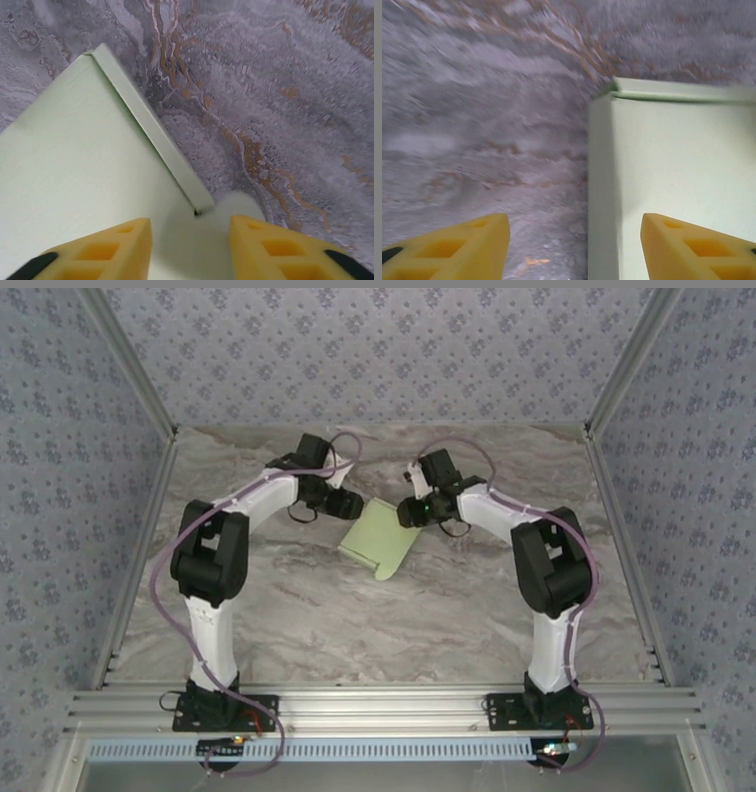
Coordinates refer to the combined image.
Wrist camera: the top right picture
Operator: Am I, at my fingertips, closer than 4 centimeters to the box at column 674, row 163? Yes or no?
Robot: No
